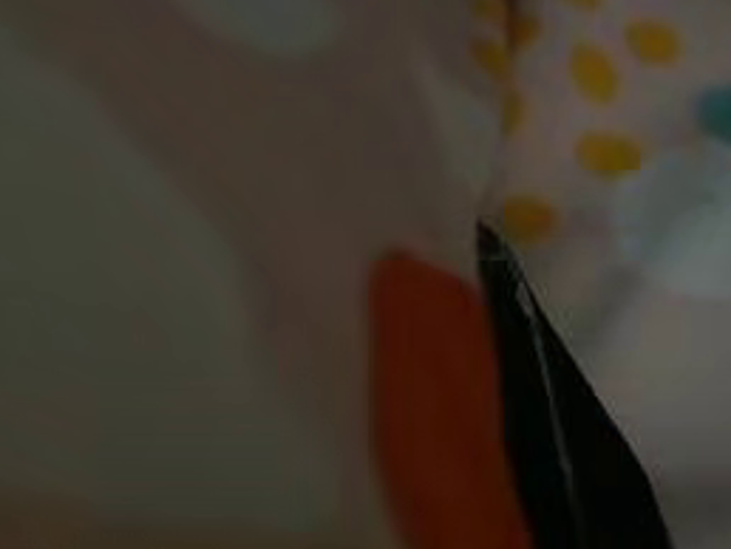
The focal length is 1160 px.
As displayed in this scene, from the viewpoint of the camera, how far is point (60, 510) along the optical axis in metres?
0.070

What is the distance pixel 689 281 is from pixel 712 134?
1.8cm

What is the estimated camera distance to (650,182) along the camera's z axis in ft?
0.378

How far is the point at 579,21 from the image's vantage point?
121 mm

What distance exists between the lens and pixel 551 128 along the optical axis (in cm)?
11.6

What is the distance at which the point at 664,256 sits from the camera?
0.112m

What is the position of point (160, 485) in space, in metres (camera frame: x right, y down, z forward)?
(-0.013, 0.013, 0.072)

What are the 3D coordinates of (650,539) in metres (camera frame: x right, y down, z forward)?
(0.017, 0.016, 0.075)

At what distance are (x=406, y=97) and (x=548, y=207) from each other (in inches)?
1.11

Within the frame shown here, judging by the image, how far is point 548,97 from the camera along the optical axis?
0.117m

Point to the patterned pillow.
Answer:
[219,292]

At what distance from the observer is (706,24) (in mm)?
128

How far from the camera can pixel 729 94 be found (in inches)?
4.83
